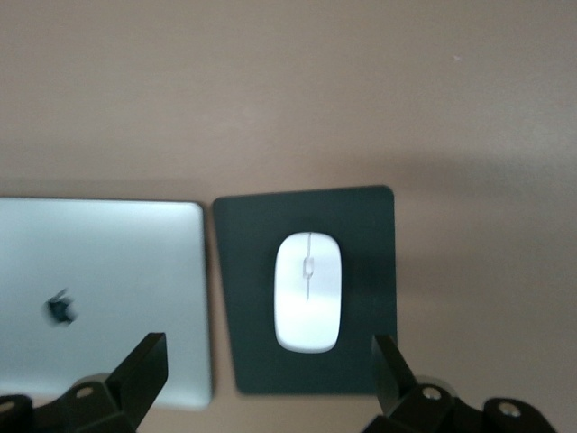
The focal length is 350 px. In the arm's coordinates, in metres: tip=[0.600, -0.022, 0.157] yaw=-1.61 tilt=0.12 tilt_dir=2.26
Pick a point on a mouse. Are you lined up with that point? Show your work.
Mouse: at (306, 290)
Spot straight below the gripper: (294, 262)
Error right in the picture ≈ 0.011 m
Error up in the picture ≈ -0.027 m
Picture right, in the arm's axes = (cos(yaw), sin(yaw)) = (cos(-1.61), sin(-1.61)) = (-0.039, -0.999)
Picture up, in the arm's axes = (-sin(yaw), cos(yaw)) = (0.999, -0.039)
Move = error right · picture right + error up · picture up = 0.011 · (-0.039, -0.999) + (-0.027) · (0.999, -0.039) = (-0.027, -0.010) m
New position = tip + move = (0.600, -0.022) + (-0.027, -0.010) = (0.573, -0.032) m
Length of the move = √((-0.027)² + (-0.010)²) = 0.029 m
Lined up (within 0.02 m)? 0.029 ≥ 0.02, so no
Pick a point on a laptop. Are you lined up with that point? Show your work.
Laptop: at (100, 289)
Spot straight below the gripper: (294, 262)
Error right in the picture ≈ -0.190 m
Error up in the picture ≈ -0.030 m
Picture right, in the arm's axes = (cos(yaw), sin(yaw)) = (cos(-1.61), sin(-1.61)) = (-0.039, -0.999)
Picture up, in the arm's axes = (-sin(yaw), cos(yaw)) = (0.999, -0.039)
Move = error right · picture right + error up · picture up = -0.190 · (-0.039, -0.999) + (-0.030) · (0.999, -0.039) = (-0.023, 0.191) m
New position = tip + move = (0.600, -0.022) + (-0.023, 0.191) = (0.577, 0.169) m
Length of the move = √((-0.023)² + 0.191²) = 0.192 m
Lined up (within 0.02 m)? 0.192 ≥ 0.02, so no
